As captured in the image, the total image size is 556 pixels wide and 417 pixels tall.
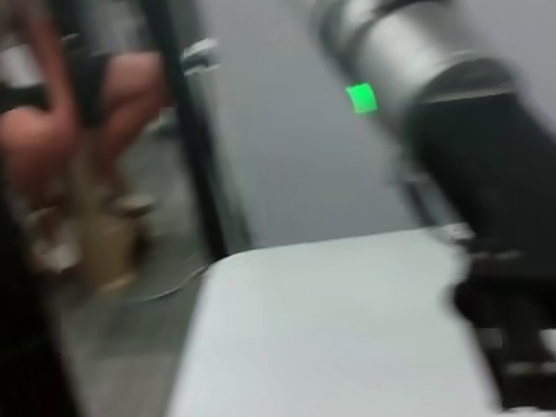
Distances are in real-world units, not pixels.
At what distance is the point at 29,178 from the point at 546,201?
6.242ft

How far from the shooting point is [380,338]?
1.846 feet

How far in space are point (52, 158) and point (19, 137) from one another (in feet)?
0.280

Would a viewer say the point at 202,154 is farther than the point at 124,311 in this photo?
No

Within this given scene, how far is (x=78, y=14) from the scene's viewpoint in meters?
3.144

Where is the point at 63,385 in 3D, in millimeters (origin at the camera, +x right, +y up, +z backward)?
(-154, -127, -662)

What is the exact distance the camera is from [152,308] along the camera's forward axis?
220.1cm

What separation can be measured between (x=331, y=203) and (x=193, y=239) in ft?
5.645

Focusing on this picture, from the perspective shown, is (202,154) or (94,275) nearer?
(202,154)

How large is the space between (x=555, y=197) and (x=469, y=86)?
62 millimetres

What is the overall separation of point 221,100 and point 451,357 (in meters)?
0.382

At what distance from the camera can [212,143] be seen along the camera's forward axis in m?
1.083

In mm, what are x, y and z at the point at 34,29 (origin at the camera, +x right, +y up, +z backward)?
(-549, 402, -2107)

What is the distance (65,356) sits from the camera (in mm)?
663

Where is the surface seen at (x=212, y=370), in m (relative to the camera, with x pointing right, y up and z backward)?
(-0.040, -0.099, -0.564)

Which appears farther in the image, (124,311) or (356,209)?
(124,311)

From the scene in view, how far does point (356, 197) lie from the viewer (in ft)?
2.731

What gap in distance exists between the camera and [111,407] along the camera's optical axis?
6.052ft

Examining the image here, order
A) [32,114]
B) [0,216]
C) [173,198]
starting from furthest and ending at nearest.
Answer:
[173,198] → [32,114] → [0,216]

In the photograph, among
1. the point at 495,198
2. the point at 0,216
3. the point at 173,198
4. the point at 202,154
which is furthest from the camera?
the point at 173,198

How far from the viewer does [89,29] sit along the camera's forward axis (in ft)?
10.379

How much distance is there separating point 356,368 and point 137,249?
200.8 centimetres

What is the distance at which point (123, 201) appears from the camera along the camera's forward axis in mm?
2384
